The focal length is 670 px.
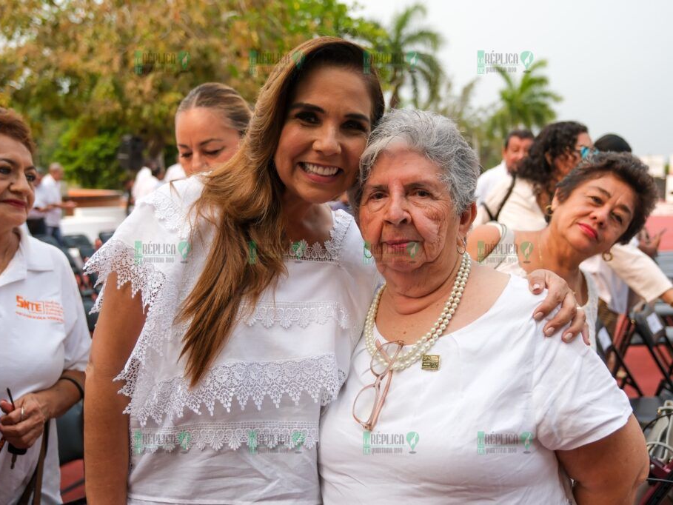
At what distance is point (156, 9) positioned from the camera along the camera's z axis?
16.7m

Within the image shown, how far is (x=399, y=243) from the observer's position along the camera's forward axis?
1904 millimetres

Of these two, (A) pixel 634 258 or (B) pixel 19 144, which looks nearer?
(B) pixel 19 144

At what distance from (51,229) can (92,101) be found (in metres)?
9.33

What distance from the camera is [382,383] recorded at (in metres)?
1.91

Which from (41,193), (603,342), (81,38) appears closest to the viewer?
(603,342)

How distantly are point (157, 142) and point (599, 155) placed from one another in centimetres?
2257

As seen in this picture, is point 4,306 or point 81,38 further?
point 81,38

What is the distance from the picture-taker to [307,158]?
6.29ft

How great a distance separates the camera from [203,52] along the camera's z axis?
16.5m

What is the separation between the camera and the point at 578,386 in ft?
5.64

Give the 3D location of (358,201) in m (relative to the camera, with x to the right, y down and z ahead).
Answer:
(0.07, -0.16, 2.03)

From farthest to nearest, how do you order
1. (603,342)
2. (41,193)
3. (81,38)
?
(81,38) > (41,193) > (603,342)

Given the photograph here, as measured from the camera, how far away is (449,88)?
2449 centimetres

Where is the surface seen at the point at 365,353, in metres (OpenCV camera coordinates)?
(0.09, 0.31, 2.04)

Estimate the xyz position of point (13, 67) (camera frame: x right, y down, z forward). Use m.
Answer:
(-9.26, -5.30, 19.14)

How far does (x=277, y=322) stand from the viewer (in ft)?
6.26

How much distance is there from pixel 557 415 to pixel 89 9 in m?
19.7

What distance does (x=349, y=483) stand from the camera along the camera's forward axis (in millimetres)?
1865

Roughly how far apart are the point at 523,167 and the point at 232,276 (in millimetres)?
2961

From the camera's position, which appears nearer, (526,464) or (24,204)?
(526,464)

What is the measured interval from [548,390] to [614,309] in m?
3.83

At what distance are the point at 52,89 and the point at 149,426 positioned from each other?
20.2m
